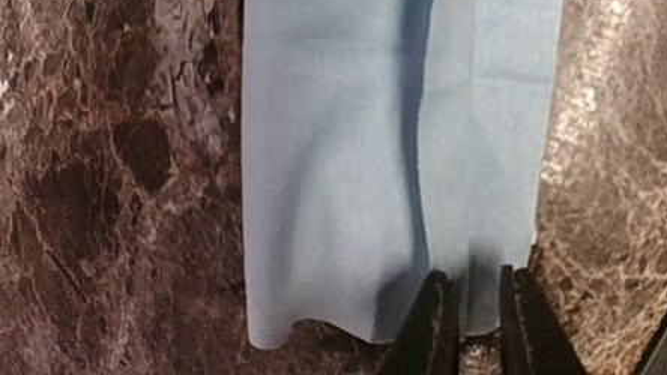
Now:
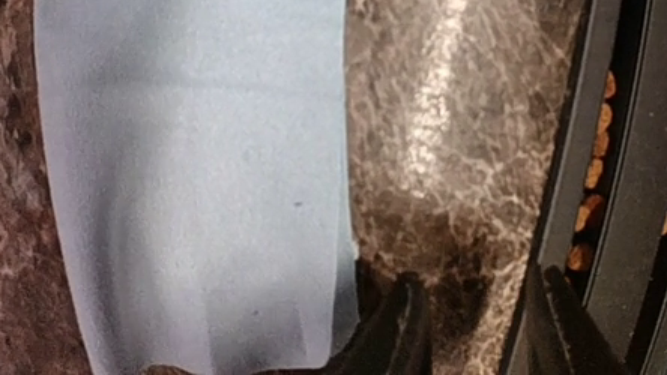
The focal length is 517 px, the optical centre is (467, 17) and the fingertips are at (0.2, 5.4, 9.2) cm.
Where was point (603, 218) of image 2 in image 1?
out of view
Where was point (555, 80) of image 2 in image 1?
out of view
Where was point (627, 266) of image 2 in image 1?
out of view
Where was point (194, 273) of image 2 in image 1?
[377, 235]
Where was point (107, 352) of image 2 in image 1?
[270, 299]
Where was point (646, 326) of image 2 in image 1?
out of view
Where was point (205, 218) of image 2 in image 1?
[397, 184]
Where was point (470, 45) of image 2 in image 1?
out of view
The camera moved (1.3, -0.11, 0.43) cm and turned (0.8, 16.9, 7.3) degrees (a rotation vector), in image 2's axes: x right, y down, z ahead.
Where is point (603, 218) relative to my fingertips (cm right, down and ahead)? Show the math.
In image 1: out of view, so can't triangulate
Depth by eye ~ 12.2 cm
Right of the camera ~ 3.5 cm
Down from the camera ~ 5.1 cm
Offset = (right, down, depth) - fingertips = (3.5, 5.1, 12.2) - (0.2, 5.4, 9.2) = (3.3, -0.3, 3.0) cm
If I closed now, would that point be between the fingertips? no
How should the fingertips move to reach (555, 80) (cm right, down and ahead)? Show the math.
In image 1: out of view, so can't triangulate
Depth by eye ~ 11.8 cm
Right of the camera = (x - centre x) * depth / focal length = (555 - 467) * 11.8 / 517 = 2.0 cm
Down from the camera = (y - centre y) * depth / focal length = (80 - 17) * 11.8 / 517 = 1.4 cm
Offset = (right, down, depth) - fingertips = (2.0, 1.4, 11.8) - (0.2, 5.4, 9.2) = (1.8, -4.0, 2.6) cm
If I closed now, would that point be between the fingertips? no
